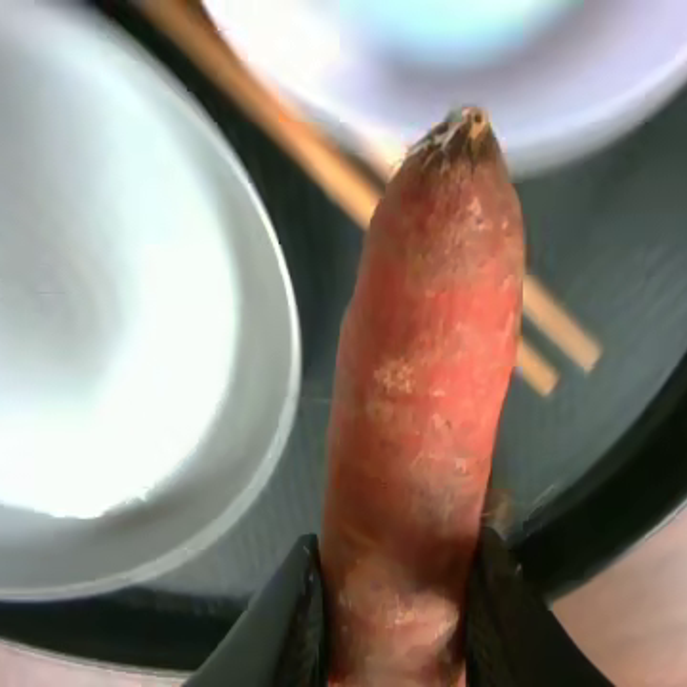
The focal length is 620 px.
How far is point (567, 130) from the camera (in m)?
0.176
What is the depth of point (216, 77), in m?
0.165
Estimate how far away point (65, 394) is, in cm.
19.8
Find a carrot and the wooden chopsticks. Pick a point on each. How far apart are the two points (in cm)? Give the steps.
Carrot: at (424, 363), depth ≈ 7.4 cm
Wooden chopsticks: at (558, 327), depth ≈ 20.0 cm
Gap in the image plane ≈ 4.8 cm
Depth gap = 20.0 − 7.4 = 12.6 cm
Straight-line distance = √(gap in the image plane² + depth gap²) = √(4.8² + 12.6²) = 13.5 cm
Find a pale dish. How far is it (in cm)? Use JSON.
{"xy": [0, 327], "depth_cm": 18.7}
